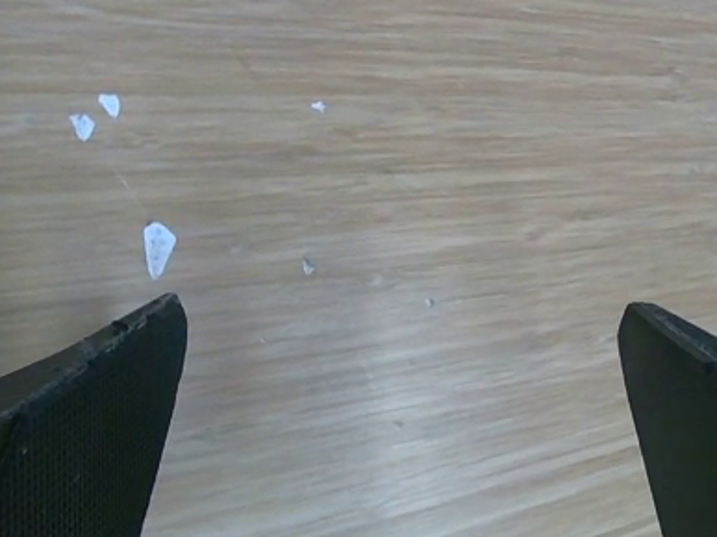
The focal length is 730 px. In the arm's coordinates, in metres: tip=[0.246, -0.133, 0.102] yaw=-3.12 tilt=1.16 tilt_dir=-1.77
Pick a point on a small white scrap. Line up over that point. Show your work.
Small white scrap: pixel (158, 239)
Spot straight below the gripper: (282, 347)
Offset right in the image ≈ -0.039 m
Offset up in the image ≈ 0.030 m
Image right, in the arm's axes = (cos(yaw), sin(yaw)) = (cos(-3.12), sin(-3.12)) = (-1.000, -0.022)
Image up, in the arm's axes = (-sin(yaw), cos(yaw)) = (0.022, -1.000)
Move = offset right * image right + offset up * image up = -0.039 * (-1.000, -0.022) + 0.030 * (0.022, -1.000) = (0.040, -0.029) m
New position = tip + move = (0.246, -0.133) + (0.040, -0.029) = (0.286, -0.162) m
Distance to move = sqrt(0.040^2 + (-0.029)^2) = 0.049 m
Lined up before moving (within 0.02 m)? 0.049 >= 0.02, so no
